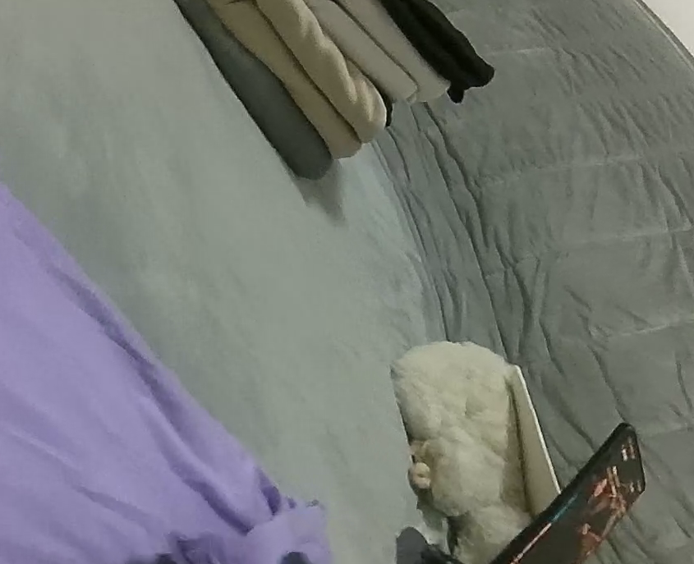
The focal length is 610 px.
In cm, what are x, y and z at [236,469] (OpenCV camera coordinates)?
(-4.0, 6.7, 21.2)

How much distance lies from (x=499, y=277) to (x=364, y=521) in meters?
0.54

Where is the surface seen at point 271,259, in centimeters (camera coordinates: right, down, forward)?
(-4.3, -1.3, 35.6)

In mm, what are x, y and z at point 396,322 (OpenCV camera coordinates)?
(50, 39, 619)

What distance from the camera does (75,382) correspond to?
0.16 m

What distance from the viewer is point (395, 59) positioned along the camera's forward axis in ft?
1.53

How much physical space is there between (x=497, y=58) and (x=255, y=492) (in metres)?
0.98

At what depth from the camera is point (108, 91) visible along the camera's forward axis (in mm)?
255

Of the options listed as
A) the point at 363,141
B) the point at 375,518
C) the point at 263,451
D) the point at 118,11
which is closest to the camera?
the point at 263,451

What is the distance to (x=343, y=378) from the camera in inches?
15.57

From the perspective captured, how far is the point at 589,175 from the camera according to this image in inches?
34.29

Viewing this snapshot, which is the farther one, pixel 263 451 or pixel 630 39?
pixel 630 39

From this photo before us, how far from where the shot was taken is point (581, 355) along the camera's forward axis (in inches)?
28.97

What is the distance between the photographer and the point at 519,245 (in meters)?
0.83

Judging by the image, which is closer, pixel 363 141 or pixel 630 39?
pixel 363 141

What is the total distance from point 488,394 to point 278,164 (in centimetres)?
28.4

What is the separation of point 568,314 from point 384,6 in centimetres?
47.9

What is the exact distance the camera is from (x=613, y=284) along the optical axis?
778mm

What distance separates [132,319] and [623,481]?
35.8 centimetres

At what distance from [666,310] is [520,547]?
0.53m

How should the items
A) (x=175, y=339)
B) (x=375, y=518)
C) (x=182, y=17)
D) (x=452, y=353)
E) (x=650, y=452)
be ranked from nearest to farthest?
(x=175, y=339), (x=375, y=518), (x=182, y=17), (x=452, y=353), (x=650, y=452)

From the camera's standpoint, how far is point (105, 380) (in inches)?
6.73

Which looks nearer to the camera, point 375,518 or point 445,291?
point 375,518
